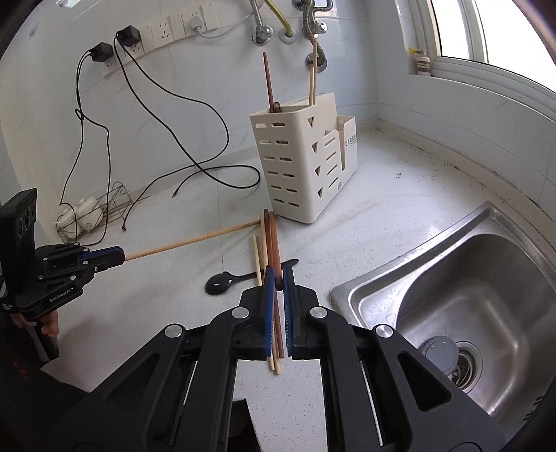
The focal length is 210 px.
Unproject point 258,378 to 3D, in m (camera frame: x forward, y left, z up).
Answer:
(0.160, 0.017, -0.148)

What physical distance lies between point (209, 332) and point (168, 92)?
581 millimetres

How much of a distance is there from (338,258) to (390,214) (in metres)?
0.126

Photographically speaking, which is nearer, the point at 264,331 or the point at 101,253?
the point at 264,331

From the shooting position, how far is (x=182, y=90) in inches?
17.25

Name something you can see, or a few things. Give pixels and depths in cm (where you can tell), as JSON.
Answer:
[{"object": "steel sink", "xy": [469, 296]}, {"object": "dark brown chopstick", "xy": [275, 243]}, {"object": "wire rack", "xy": [90, 216]}, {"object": "holder", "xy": [299, 167], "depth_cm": 26.6}]

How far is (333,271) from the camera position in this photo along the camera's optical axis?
0.822 feet

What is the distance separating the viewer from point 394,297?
19.8 centimetres

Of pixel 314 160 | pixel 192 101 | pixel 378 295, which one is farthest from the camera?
pixel 192 101

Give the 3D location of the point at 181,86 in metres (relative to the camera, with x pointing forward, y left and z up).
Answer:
(0.430, 0.245, 0.347)

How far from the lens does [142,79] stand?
38.2 centimetres

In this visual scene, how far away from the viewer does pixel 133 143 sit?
473mm

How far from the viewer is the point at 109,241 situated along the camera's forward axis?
0.415 metres

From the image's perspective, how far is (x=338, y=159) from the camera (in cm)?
33.7

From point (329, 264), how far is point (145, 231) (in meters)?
0.391

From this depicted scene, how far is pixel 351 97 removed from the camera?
566 millimetres

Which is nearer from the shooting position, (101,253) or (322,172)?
(101,253)

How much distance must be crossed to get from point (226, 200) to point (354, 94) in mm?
517
